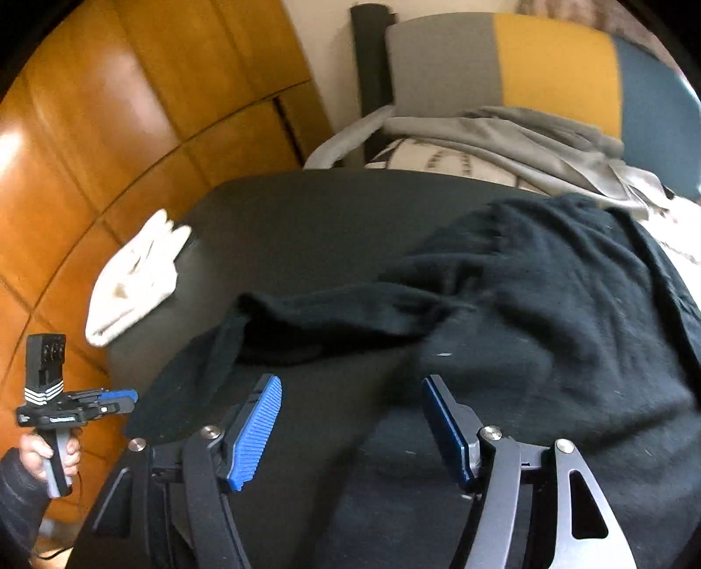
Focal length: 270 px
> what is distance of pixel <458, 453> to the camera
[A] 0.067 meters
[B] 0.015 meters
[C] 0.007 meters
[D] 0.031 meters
A
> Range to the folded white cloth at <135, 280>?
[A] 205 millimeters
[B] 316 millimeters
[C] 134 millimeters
B
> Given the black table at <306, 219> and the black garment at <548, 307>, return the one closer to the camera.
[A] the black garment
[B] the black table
A
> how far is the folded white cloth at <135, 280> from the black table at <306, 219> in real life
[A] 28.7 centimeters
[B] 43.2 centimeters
A
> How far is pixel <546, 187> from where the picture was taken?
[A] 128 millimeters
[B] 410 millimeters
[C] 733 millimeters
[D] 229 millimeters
B
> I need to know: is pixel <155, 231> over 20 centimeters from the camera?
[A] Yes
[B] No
A
